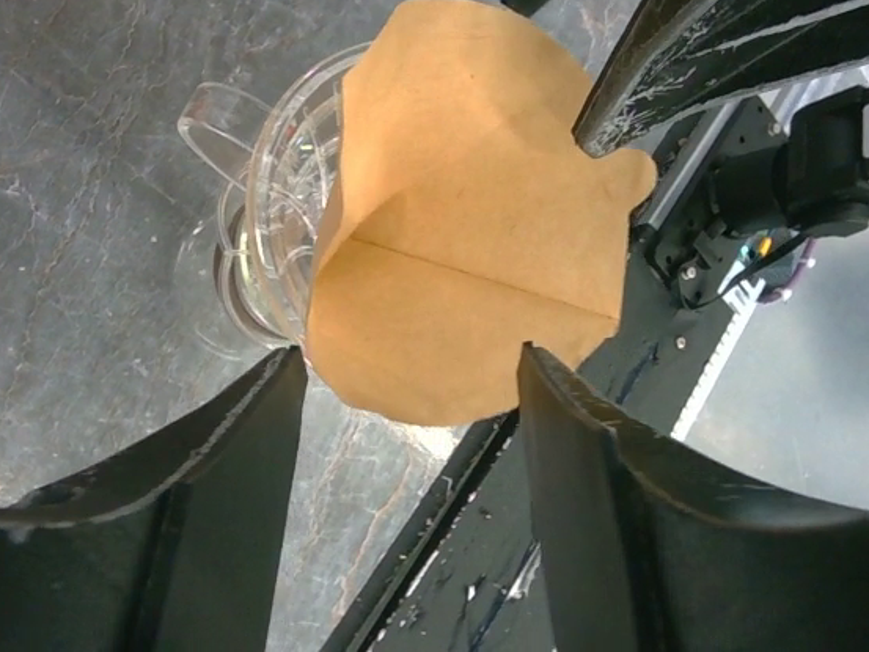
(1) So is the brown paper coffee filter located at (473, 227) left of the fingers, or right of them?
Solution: Right.
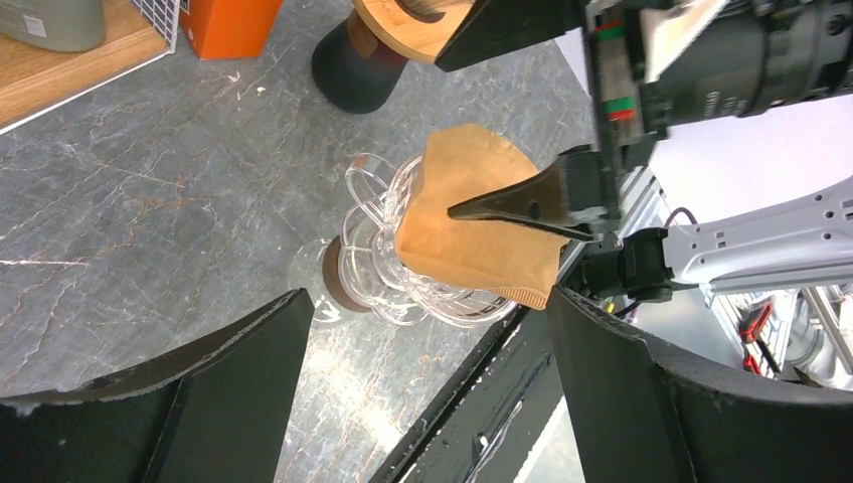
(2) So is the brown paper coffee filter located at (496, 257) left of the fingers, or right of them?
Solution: Right.
